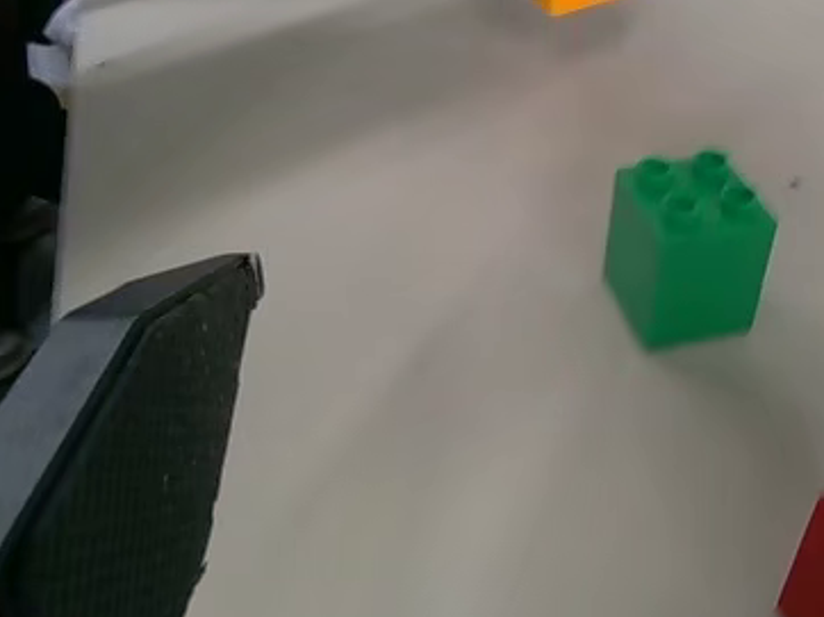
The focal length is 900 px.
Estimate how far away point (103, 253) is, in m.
0.260
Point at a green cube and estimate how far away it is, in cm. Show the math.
Location: (690, 251)
Edges: (690, 155), (690, 342)
Apparent size = 342 - 155 = 187 px
True size ≈ 4.7 cm
Distance from the camera = focal length · true size / apparent size = 900 · 4.7 / 187 = 22.6 cm
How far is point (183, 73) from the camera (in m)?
0.350
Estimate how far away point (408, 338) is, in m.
0.238
